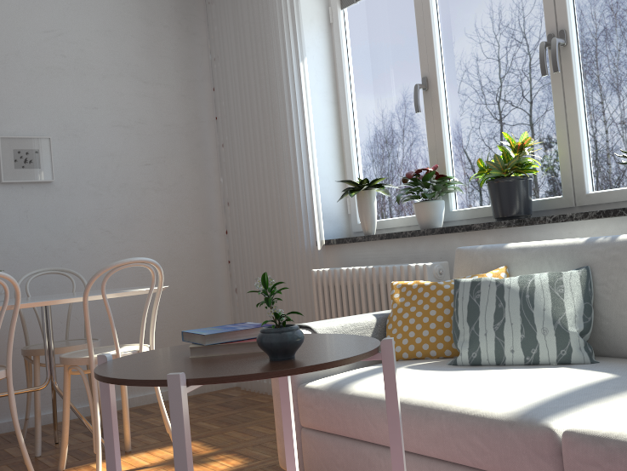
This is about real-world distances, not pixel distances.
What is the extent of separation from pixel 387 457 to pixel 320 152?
2423 millimetres

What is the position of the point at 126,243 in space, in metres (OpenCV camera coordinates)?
(-1.20, 0.05, 4.79)

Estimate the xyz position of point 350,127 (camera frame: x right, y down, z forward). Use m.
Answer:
(0.22, -0.63, 4.41)

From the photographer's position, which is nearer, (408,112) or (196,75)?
(408,112)

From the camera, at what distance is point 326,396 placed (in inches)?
97.0

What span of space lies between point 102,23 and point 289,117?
4.82ft

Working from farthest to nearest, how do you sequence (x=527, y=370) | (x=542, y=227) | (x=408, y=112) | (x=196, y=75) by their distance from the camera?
(x=196, y=75) → (x=408, y=112) → (x=542, y=227) → (x=527, y=370)

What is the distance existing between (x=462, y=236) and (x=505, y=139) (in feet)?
1.67

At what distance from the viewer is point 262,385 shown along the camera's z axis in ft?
15.8

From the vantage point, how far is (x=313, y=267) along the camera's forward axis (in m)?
4.26

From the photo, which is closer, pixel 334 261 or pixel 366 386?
pixel 366 386

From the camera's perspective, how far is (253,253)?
4780mm

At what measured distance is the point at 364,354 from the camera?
148 cm

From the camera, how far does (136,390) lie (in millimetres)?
4754

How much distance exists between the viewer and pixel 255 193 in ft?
15.4

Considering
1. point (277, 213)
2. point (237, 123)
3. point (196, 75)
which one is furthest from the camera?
point (196, 75)

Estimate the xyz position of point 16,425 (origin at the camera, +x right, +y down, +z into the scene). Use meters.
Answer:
(-1.19, 0.76, 2.98)

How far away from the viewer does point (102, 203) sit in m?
4.71

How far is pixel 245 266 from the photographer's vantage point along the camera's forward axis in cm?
486

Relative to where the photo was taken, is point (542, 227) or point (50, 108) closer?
point (542, 227)

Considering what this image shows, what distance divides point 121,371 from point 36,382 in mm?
2449

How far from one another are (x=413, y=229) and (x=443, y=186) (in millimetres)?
365

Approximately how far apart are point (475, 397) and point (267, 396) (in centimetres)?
281
